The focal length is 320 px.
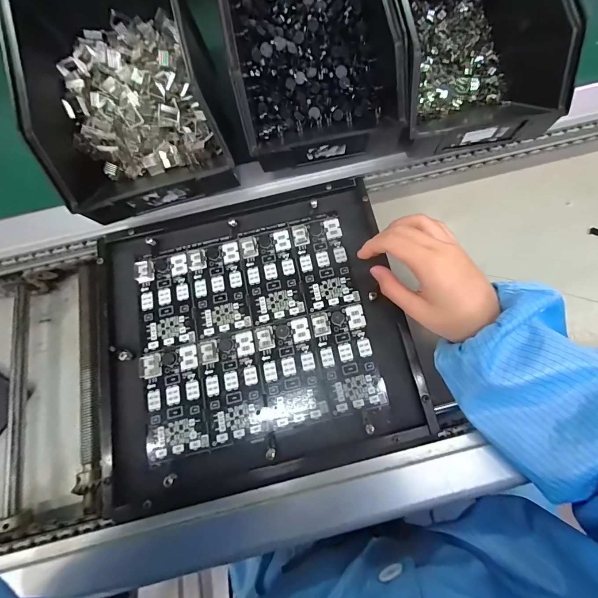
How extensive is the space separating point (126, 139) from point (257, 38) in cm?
17.0

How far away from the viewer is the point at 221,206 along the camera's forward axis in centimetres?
37.8

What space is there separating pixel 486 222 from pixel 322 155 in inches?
11.34

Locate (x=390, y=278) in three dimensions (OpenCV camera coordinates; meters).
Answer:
(0.078, -0.018, 0.265)

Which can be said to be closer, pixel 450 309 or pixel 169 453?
pixel 450 309

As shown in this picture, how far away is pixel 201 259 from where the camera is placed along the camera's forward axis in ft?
1.179

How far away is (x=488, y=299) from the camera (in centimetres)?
23.3

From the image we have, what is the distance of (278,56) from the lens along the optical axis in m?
0.330

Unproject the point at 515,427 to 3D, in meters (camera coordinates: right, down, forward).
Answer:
(0.164, 0.096, 0.237)

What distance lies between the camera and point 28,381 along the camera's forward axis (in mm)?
459

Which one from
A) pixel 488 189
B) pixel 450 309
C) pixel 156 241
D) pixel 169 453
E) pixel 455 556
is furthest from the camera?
pixel 488 189

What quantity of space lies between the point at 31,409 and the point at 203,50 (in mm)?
487

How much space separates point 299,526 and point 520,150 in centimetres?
46.0

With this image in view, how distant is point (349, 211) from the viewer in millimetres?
348

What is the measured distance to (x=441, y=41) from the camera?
1.152 ft

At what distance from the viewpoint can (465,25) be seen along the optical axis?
1.135 ft

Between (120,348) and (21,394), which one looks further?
(21,394)

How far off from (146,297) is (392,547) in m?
0.332

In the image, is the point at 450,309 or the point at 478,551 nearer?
the point at 450,309

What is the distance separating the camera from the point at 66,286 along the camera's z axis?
0.500 meters

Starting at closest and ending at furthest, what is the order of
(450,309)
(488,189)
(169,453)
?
1. (450,309)
2. (169,453)
3. (488,189)

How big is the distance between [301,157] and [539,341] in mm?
256

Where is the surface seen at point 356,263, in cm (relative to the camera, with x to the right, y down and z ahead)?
(6.3, -3.9, 33.5)
